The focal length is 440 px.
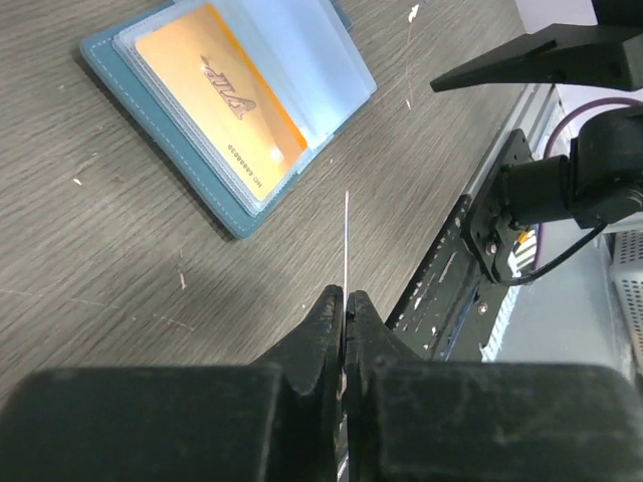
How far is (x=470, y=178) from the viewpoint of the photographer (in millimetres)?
402

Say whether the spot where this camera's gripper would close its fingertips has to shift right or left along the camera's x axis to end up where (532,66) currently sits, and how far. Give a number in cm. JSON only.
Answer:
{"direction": "right", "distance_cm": 9.8}

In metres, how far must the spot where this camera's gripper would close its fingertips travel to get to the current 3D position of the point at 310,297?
0.101

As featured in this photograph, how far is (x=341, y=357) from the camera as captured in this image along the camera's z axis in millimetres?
89

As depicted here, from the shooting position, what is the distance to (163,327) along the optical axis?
18.8cm

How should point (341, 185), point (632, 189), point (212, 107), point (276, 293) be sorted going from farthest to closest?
point (632, 189) → point (341, 185) → point (276, 293) → point (212, 107)

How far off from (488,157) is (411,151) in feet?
0.470

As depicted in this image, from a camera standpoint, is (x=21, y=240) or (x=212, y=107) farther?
(x=212, y=107)

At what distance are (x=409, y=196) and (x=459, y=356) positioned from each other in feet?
0.444

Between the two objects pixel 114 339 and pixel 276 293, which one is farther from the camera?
pixel 276 293

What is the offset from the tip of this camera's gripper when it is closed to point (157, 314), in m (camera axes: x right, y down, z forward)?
(-0.076, 0.012, 0.038)

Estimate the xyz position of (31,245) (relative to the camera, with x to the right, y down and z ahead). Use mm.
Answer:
(-103, 2, 160)

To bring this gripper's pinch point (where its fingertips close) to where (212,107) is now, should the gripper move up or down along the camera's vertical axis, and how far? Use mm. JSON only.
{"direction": "up", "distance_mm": 80}

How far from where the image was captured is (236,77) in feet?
0.709

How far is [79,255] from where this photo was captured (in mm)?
170

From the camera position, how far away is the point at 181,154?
0.636 ft

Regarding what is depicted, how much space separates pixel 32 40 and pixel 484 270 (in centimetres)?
35.2

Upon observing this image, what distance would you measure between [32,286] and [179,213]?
6.3 cm

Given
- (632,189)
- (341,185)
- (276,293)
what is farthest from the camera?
(632,189)

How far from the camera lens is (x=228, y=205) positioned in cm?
20.7

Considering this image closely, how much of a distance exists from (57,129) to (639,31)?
0.754 ft

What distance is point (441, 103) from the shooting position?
382mm

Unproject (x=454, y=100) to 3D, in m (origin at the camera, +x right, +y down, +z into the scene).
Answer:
(0.125, -0.131, 0.399)

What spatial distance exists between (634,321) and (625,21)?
0.728m

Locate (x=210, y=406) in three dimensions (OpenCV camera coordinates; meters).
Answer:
(-0.008, 0.012, 0.033)

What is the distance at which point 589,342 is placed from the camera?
0.591 m

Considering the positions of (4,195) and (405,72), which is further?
(405,72)
